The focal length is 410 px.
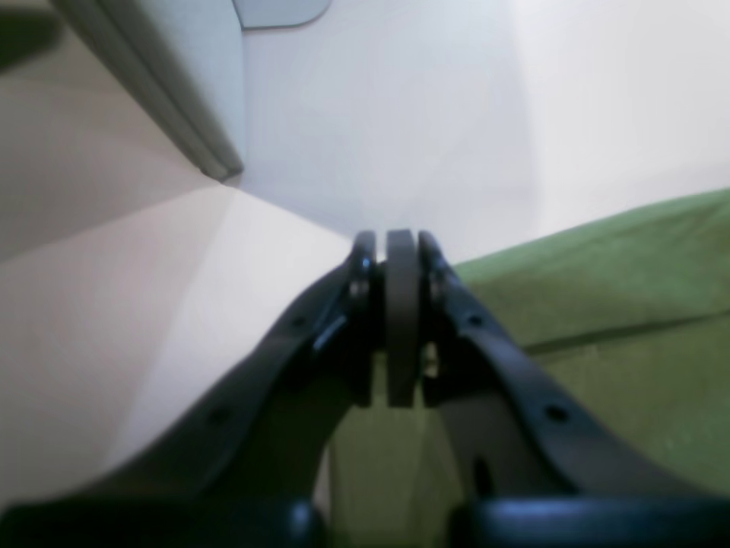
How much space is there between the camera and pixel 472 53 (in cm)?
25.7

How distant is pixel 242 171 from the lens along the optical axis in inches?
10.01

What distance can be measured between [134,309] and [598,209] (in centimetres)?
26.9

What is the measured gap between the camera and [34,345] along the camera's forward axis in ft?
0.798

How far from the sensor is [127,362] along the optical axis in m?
0.235

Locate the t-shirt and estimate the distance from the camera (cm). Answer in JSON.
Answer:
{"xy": [696, 304], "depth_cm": 21.2}

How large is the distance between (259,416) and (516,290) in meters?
0.185

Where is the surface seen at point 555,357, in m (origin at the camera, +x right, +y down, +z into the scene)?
(0.102, 0.044, 0.213)

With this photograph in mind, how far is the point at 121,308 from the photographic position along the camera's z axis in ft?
0.796

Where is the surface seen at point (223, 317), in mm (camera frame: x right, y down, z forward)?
(-78, 24, 235)

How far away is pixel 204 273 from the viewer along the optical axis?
24.2 centimetres

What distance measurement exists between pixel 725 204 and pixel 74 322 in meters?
0.377

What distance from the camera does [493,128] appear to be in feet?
0.802

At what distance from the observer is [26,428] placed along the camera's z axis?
23.2 cm

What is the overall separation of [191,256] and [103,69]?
14.8 centimetres

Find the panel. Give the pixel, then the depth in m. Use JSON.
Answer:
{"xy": [149, 77], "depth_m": 0.164}
